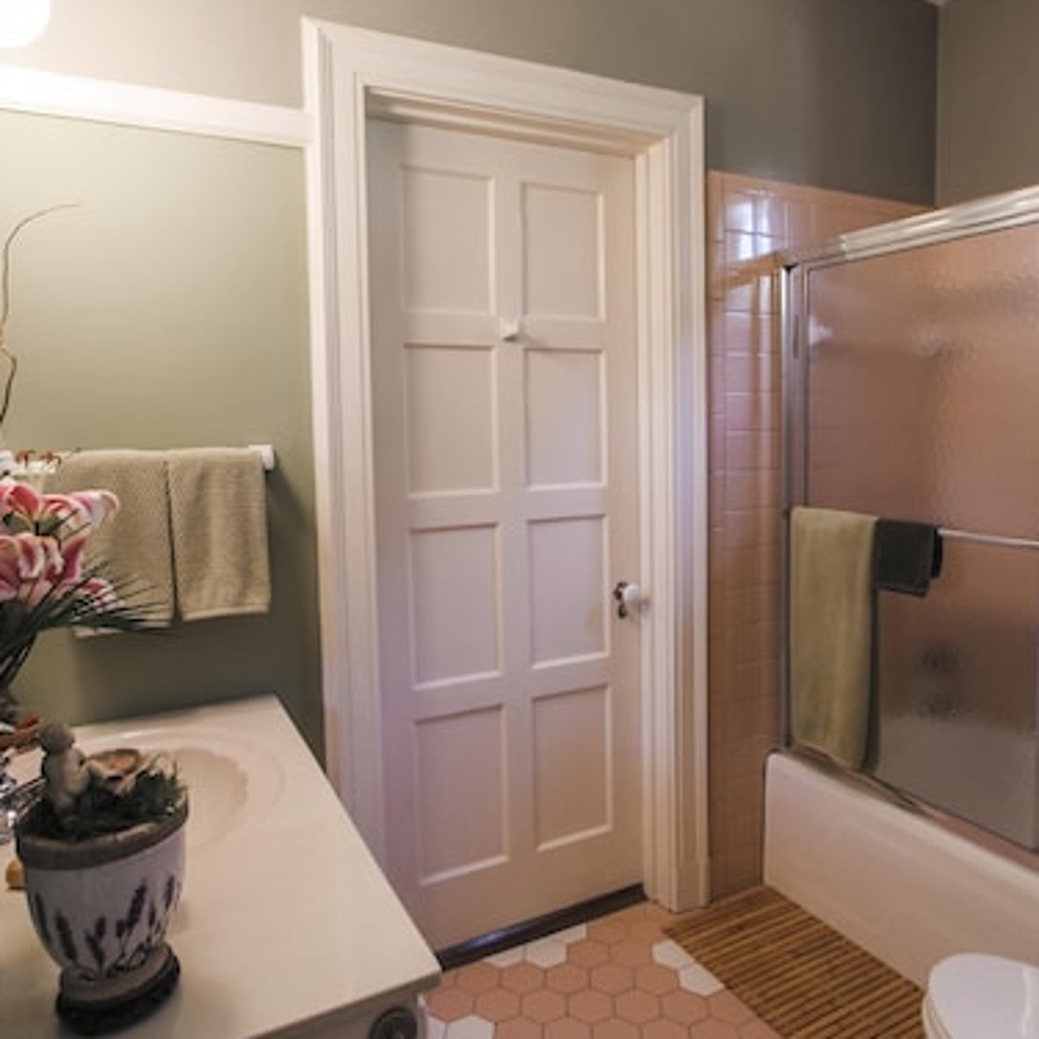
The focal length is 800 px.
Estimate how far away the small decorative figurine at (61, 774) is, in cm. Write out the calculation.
Edge pixels: (58, 722), (66, 814)
Actual size: about 8.5 cm
Size in the image = sqrt((66 - 58)^2 + (814 - 722)^2) = 92 px
Distance from the camera = focal length * actual size / size in the image = 800 * 8.5 / 92 = 73.9 cm
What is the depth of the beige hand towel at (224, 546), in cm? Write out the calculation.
Edge pixels: (216, 447), (226, 617)
Actual size: about 31.3 cm
Size in the image = sqrt((226 - 216)^2 + (617 - 447)^2) = 170 px
Distance from the camera = focal length * actual size / size in the image = 800 * 31.3 / 170 = 147.3 cm
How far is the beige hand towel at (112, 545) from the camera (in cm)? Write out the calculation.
Edge pixels: (143, 450), (143, 627)
Actual size: about 31.5 cm
Size in the image = 627 - 450 = 177 px
Distance from the camera = focal length * actual size / size in the image = 800 * 31.5 / 177 = 142.4 cm
